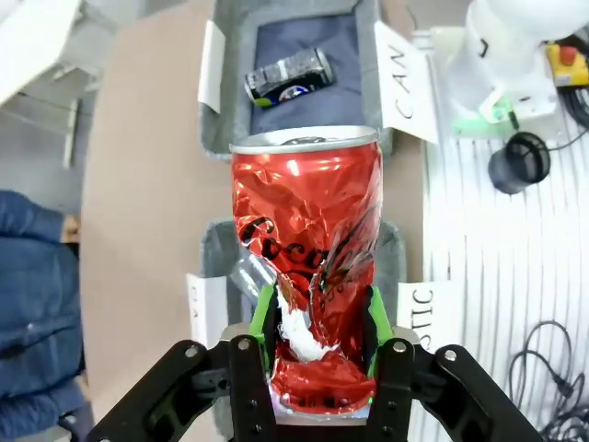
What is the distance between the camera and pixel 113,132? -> 0.555 m
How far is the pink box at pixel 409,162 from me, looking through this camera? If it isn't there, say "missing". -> missing
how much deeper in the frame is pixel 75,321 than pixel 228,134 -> 0.155 m
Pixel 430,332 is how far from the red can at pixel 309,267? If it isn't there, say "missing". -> 0.283 m
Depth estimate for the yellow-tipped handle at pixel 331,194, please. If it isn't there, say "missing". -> missing
